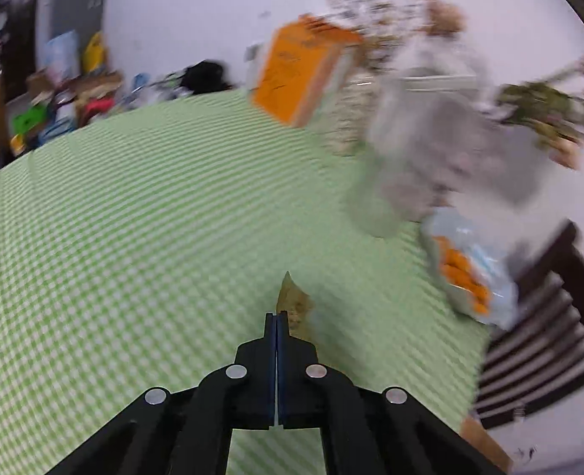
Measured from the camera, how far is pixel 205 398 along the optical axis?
59mm

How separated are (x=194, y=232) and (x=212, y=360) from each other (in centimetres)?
13.9

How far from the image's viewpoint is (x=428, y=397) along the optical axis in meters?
0.218

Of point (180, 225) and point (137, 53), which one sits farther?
point (137, 53)

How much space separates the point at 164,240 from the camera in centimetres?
24.9

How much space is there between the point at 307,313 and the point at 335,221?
0.147 metres

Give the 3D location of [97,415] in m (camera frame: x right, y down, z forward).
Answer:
(-0.151, 0.138, 0.122)

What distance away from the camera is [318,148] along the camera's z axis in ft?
1.581

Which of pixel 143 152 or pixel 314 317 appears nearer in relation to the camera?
pixel 314 317

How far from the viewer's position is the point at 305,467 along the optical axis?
5.87 inches

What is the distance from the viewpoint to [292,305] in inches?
9.73

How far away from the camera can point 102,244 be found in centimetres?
22.0

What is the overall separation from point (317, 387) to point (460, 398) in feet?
0.982

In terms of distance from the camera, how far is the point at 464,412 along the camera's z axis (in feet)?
0.702

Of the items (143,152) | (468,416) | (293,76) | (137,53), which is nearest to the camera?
(468,416)

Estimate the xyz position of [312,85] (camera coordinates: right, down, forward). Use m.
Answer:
(0.043, -0.291, 0.435)

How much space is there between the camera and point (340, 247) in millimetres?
321

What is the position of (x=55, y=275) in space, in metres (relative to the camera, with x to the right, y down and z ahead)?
(-0.237, 0.033, 0.177)

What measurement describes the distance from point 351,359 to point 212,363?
13.2 centimetres

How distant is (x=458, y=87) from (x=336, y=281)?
0.258 meters

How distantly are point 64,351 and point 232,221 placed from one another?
0.754ft

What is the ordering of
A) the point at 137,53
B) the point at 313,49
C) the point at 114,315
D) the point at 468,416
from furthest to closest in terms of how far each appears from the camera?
the point at 137,53, the point at 313,49, the point at 468,416, the point at 114,315

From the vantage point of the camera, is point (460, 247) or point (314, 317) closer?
point (314, 317)
